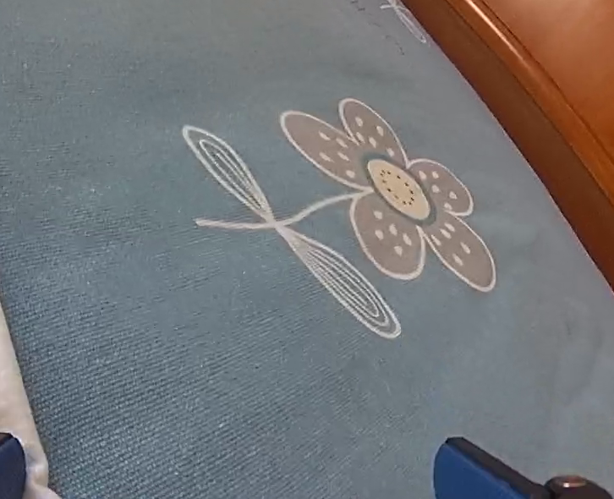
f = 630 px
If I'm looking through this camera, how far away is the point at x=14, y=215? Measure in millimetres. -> ~181 millimetres
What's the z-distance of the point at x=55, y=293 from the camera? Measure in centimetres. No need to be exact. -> ~18 centimetres
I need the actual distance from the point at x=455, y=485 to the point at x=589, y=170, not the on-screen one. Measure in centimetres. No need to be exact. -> ~55 centimetres
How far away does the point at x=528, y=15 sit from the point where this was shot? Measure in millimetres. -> ~625 millimetres
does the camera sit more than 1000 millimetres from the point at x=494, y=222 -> no
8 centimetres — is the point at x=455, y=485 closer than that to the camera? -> no
